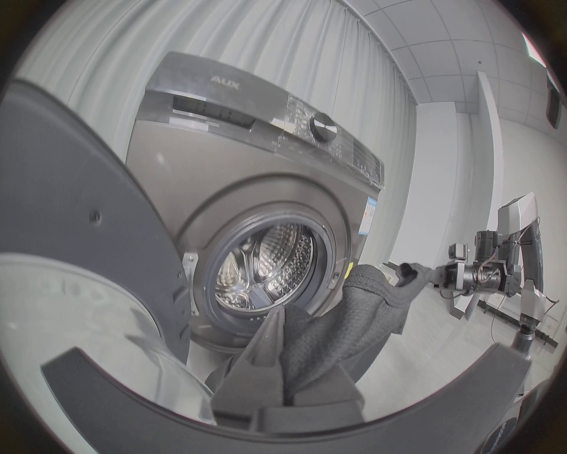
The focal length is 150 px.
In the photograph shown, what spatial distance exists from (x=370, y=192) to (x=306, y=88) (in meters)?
0.82

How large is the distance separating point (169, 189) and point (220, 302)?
29.5cm

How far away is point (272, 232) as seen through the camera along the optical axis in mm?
638

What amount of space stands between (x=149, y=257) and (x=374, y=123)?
5.651 feet

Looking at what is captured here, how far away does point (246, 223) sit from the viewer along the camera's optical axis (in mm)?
257

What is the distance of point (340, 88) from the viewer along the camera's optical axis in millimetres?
853

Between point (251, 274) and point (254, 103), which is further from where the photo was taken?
point (251, 274)

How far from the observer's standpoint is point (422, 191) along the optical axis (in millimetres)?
1817

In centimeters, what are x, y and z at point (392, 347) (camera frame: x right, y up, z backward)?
(64.5, -71.7, -63.5)

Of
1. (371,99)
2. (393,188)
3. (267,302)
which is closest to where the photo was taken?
(267,302)

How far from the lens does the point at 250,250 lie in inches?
23.24

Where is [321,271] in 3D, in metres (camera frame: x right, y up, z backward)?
(0.108, -0.129, -0.421)

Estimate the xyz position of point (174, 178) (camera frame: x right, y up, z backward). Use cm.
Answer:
(-15.0, 6.5, -17.9)

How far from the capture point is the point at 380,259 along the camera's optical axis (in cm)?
198.0

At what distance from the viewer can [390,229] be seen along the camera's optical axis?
187.7 centimetres

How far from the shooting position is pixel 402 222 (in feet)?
6.75

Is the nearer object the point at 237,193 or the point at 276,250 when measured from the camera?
the point at 237,193

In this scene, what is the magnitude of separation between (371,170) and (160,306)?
0.51 meters

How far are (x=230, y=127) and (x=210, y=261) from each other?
216 millimetres

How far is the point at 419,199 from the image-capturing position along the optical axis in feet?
6.09

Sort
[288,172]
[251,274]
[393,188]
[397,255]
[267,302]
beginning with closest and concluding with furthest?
[288,172], [267,302], [251,274], [393,188], [397,255]

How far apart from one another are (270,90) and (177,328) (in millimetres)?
395

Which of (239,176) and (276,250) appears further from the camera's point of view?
(276,250)
